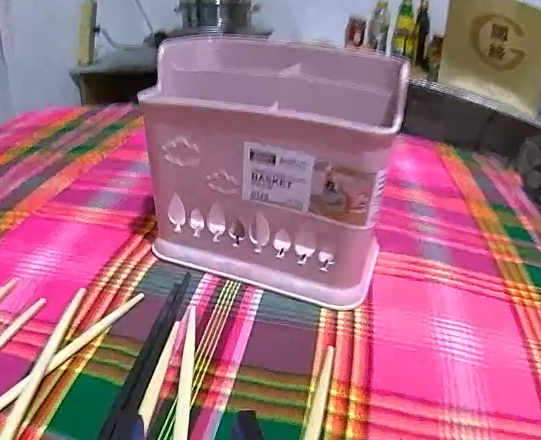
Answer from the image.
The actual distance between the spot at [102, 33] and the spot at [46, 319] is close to 139.9 centimetres.
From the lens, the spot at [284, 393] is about 18.9 centimetres away.
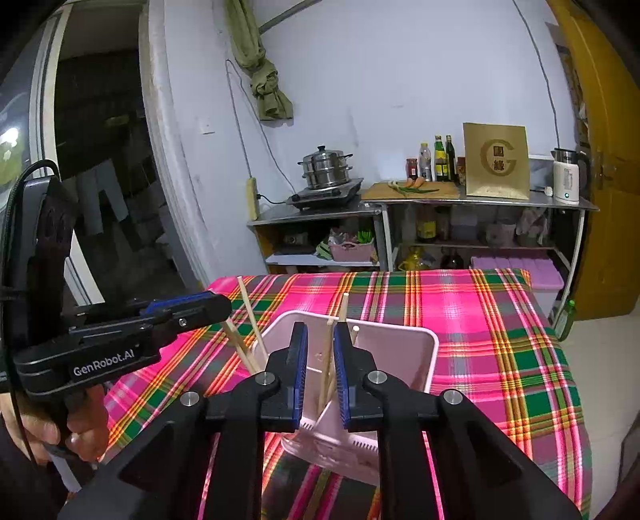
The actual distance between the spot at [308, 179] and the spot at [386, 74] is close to 80.3 centimetres.
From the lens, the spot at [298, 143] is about 147.7 centimetres away.
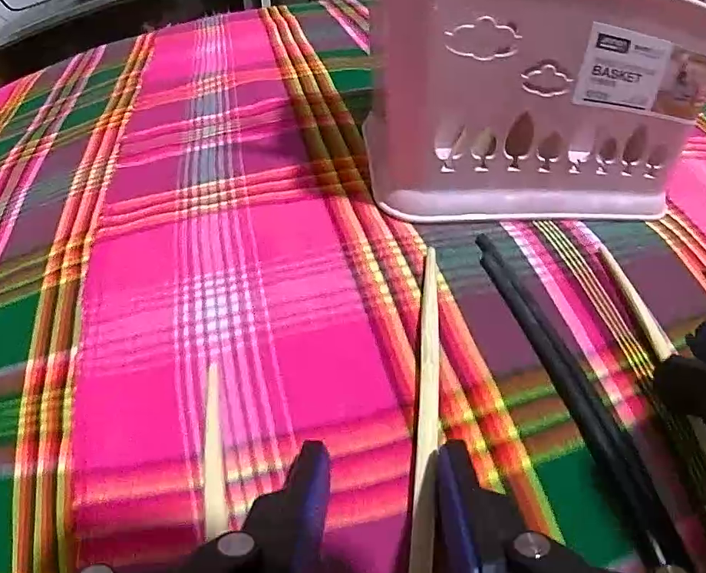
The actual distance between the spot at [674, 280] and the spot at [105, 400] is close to 22.3 centimetres.
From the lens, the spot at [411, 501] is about 11.6 centimetres away.
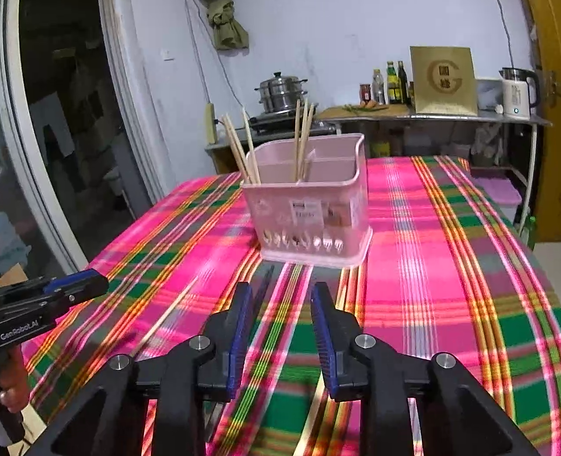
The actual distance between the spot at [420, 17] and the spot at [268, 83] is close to 99.4 centimetres.
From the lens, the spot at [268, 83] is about 129.1 centimetres away.
